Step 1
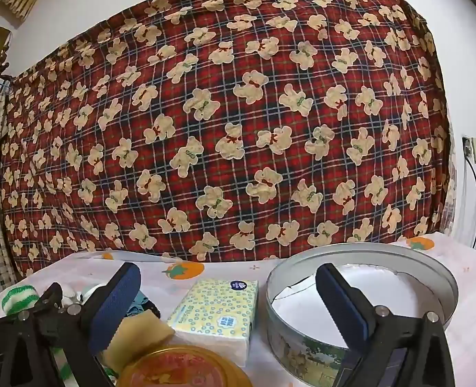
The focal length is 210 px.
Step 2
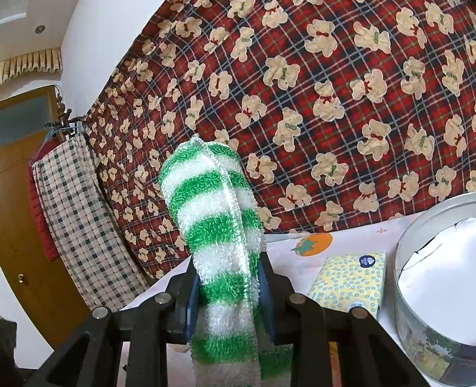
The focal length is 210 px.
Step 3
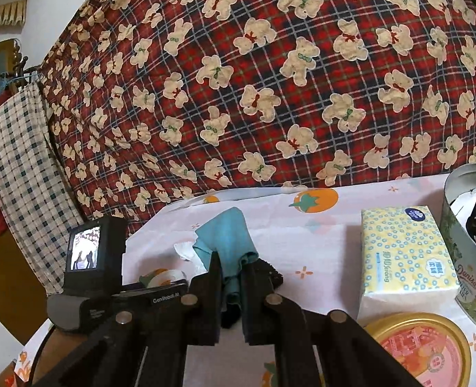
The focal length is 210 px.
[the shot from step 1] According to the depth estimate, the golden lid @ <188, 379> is 4 in from the camera.
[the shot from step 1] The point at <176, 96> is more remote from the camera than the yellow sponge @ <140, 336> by 10 in.
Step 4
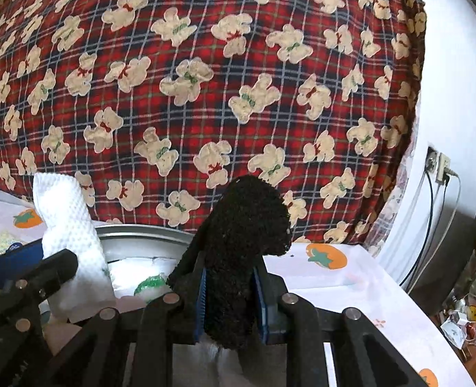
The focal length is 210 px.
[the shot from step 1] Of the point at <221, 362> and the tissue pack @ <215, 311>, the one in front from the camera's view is the point at <221, 362>.
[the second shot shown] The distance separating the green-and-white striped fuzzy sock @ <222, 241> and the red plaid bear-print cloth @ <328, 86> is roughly 14 in.
